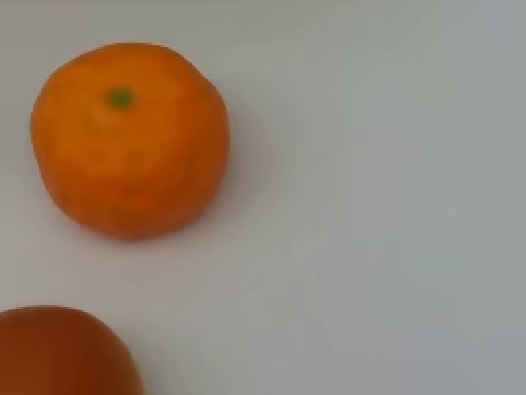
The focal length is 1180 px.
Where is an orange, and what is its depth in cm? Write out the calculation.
Position in the image: (128, 124)
Edge pixels: (109, 46), (156, 234)
Span in pixels = √((156 − 109)² + (234 − 46)²) = 194 px
Real span ≈ 7.2 cm
Depth = focal length × real span ÷ span in pixels = 1180 × 7.2 ÷ 194 = 43.8 cm
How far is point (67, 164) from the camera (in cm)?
41.7
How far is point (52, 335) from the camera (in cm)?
36.2
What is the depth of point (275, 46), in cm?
50.9
